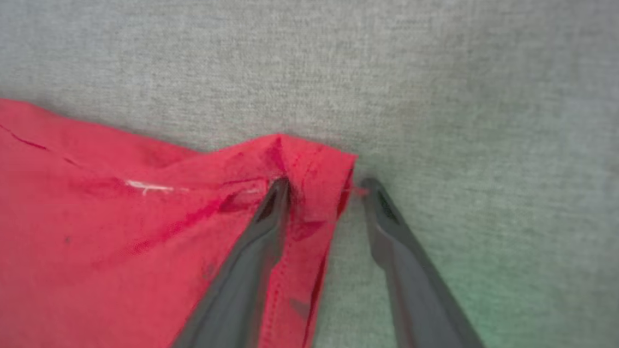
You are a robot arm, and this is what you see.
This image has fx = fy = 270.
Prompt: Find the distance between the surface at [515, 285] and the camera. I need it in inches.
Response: ~2.9 inches

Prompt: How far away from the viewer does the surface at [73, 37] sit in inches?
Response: ~4.2 inches

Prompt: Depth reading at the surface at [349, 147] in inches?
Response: ~3.2 inches

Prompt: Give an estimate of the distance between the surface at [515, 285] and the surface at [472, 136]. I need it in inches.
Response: ~1.8 inches

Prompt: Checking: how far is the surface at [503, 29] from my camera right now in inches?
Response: ~2.7 inches

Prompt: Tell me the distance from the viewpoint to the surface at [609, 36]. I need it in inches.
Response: ~2.4 inches

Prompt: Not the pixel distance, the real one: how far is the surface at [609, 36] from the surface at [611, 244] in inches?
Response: ~2.2 inches

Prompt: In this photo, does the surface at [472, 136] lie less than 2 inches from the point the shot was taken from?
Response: no

